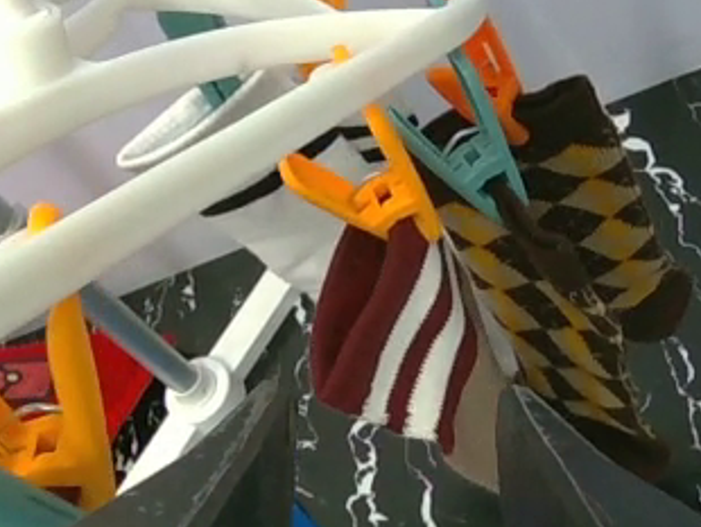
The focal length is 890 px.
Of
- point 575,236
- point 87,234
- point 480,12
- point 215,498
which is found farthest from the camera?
point 575,236

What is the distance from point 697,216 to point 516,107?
0.409 meters

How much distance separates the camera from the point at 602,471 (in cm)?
10.0

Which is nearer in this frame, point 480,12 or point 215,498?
point 215,498

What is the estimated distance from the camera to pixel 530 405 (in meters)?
0.126

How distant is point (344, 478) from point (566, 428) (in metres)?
0.539

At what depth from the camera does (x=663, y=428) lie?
56.9cm

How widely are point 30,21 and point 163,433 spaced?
53.2 cm

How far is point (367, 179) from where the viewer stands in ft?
0.806

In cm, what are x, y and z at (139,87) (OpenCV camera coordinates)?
(-4.7, -4.0, 20.3)

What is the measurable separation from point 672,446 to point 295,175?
423mm

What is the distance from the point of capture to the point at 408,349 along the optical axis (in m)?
0.268

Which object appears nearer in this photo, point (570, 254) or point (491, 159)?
point (491, 159)

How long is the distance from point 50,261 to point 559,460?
3.47 inches

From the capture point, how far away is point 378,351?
0.264m

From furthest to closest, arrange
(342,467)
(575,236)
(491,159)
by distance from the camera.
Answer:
(342,467)
(575,236)
(491,159)

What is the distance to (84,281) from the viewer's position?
152 millimetres

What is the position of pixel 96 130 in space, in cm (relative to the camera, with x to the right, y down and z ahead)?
(-18.2, -9.6, 64.9)

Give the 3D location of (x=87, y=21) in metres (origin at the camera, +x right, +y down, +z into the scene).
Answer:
(-0.061, -0.056, 0.209)

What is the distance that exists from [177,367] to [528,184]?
414 millimetres

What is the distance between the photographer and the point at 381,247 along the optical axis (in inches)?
10.25

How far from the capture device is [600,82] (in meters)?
0.706
